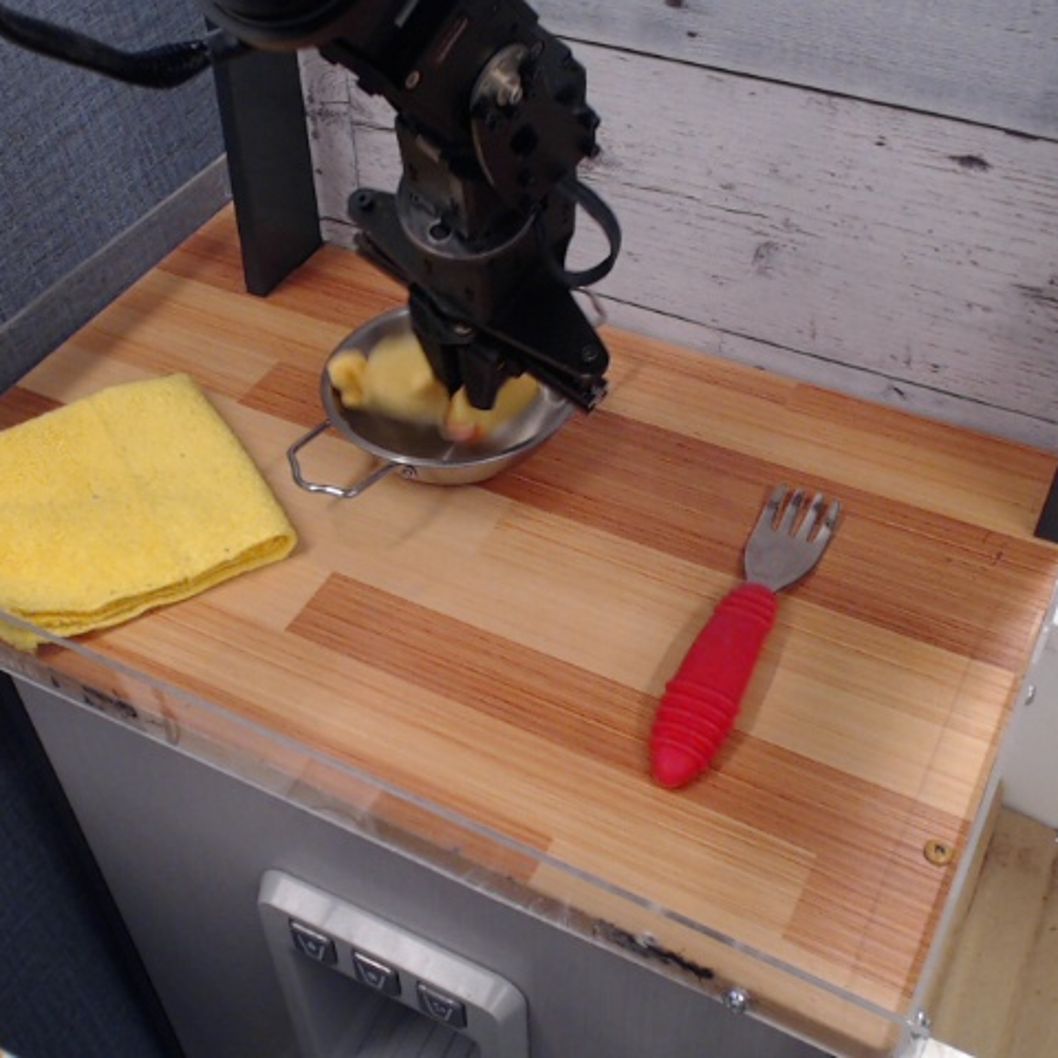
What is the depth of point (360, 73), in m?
0.280
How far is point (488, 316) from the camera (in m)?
0.411
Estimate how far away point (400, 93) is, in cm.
28.6
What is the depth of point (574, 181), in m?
0.400
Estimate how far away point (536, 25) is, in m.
0.312
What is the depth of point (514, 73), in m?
0.314
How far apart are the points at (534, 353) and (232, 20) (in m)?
0.193
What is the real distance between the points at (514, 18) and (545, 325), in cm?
12.5
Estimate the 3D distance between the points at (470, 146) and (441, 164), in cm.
0.9
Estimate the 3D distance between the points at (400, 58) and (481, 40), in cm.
2.0
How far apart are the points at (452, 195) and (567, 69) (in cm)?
4.4
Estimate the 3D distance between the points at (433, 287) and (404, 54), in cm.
13.5
